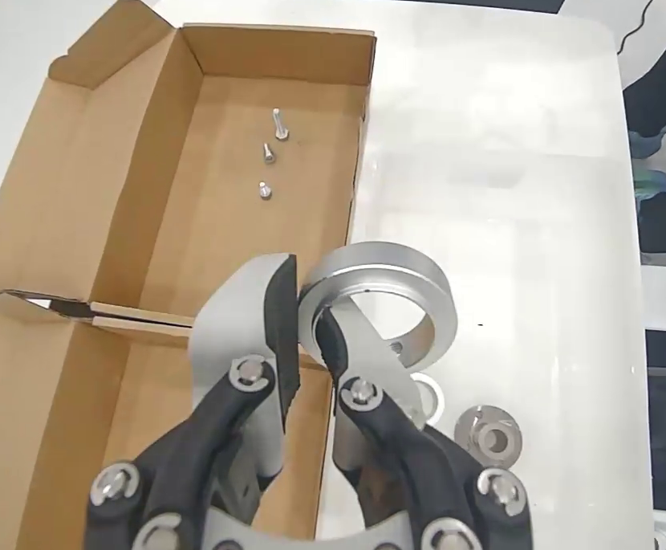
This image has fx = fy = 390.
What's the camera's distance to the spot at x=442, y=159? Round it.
approximately 42 cm

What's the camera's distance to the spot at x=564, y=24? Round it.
approximately 48 cm

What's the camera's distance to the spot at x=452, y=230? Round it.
approximately 40 cm

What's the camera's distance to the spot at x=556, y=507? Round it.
approximately 32 cm

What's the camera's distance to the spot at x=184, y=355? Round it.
approximately 36 cm

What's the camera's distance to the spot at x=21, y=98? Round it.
approximately 134 cm

